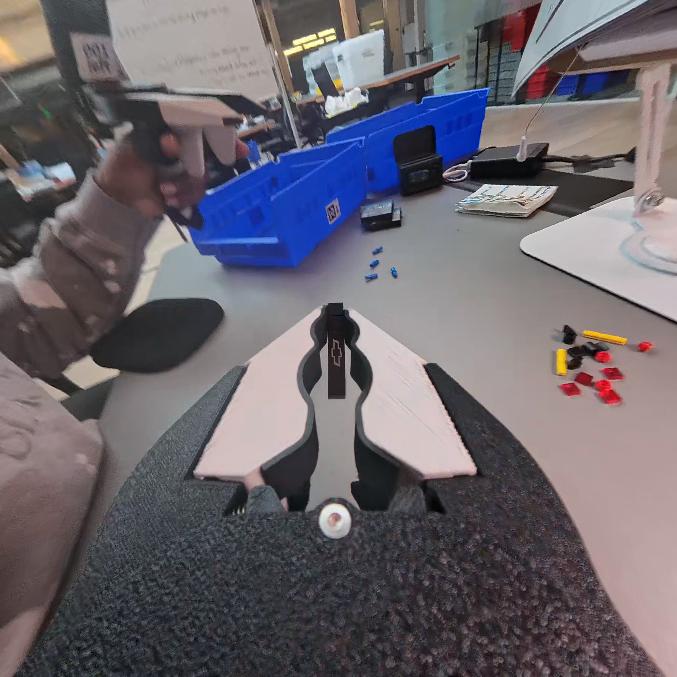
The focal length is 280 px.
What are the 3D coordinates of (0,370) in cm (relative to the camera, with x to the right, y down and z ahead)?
(-26.5, 2.5, 22.3)

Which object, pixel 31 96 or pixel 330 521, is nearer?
pixel 330 521

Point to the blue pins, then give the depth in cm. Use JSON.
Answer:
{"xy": [375, 264], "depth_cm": 37.5}

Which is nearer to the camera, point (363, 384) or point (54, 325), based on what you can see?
point (363, 384)

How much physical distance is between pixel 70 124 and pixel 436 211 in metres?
6.22

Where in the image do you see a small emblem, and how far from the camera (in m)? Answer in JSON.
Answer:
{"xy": [336, 357], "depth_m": 0.126}

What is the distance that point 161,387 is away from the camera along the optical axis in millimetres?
310

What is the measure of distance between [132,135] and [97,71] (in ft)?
0.19

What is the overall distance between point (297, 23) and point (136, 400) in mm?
7077

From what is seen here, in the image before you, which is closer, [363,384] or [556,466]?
[363,384]

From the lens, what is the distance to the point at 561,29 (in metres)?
0.21

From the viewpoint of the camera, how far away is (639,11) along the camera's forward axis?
166 mm

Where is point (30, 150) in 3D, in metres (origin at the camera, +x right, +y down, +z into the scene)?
(-4.339, -2.650, 4.001)

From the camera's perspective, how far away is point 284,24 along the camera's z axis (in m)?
4.79

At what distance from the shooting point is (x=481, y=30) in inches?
158.19

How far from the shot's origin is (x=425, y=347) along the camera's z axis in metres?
0.25

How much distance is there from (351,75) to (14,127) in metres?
4.82

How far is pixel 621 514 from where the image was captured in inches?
5.48

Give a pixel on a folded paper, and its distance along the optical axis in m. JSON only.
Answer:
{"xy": [505, 199], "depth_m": 0.389}

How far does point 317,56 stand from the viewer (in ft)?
13.24
